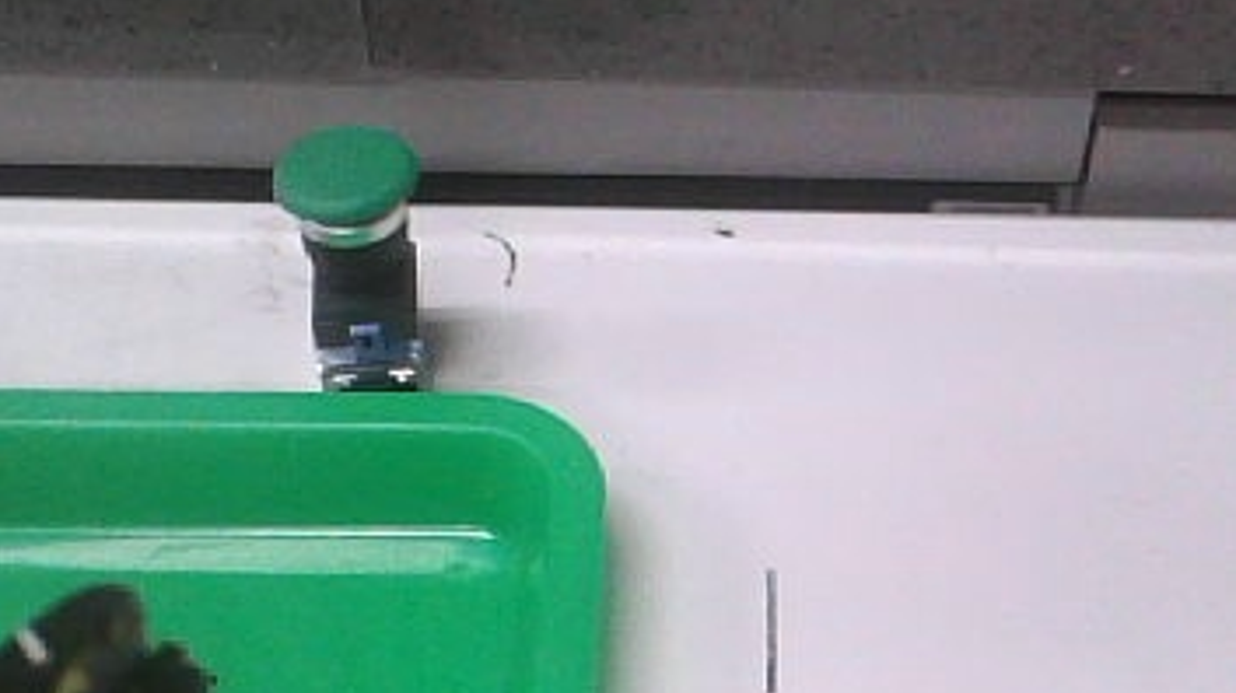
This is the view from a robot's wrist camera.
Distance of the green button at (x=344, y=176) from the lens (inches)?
Roughly 18.0 in from the viewpoint.
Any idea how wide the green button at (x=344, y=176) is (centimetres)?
It measures about 3.7 cm.
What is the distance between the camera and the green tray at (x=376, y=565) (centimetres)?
Depth: 45.0 cm.
